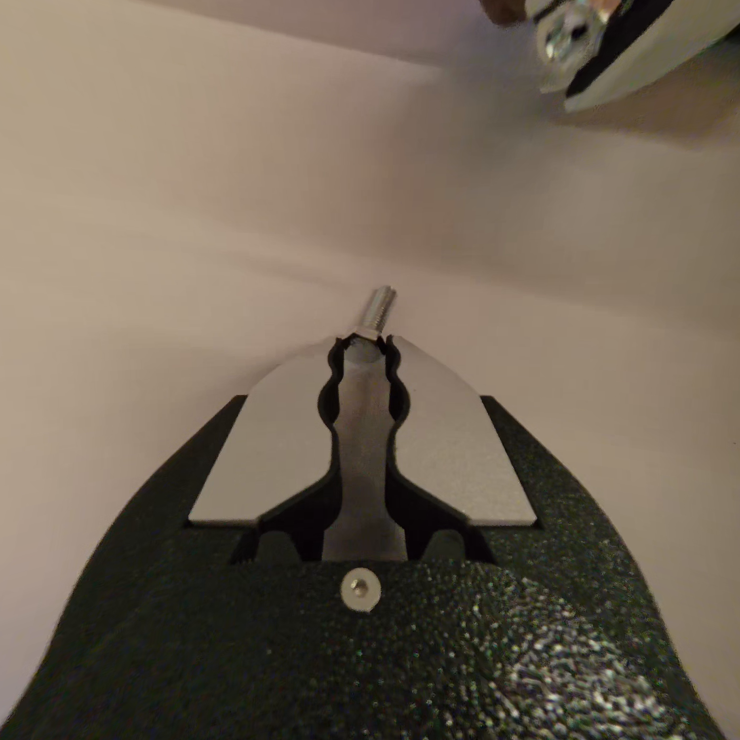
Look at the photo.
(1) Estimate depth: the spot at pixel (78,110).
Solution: 172 millimeters
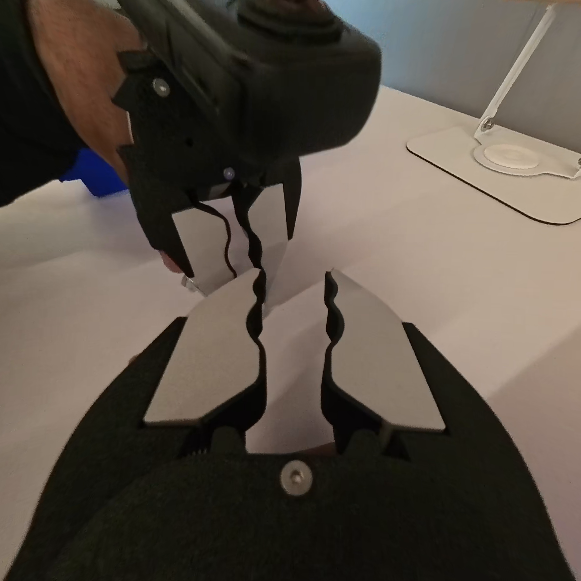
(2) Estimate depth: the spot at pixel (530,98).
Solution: 381 millimeters
